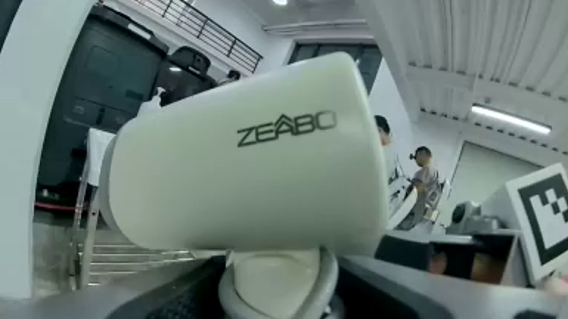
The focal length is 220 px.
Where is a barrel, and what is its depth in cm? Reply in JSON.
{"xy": [248, 161], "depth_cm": 8.1}
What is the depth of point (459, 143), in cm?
409.6
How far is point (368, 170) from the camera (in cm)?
7.2
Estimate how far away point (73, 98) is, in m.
0.815
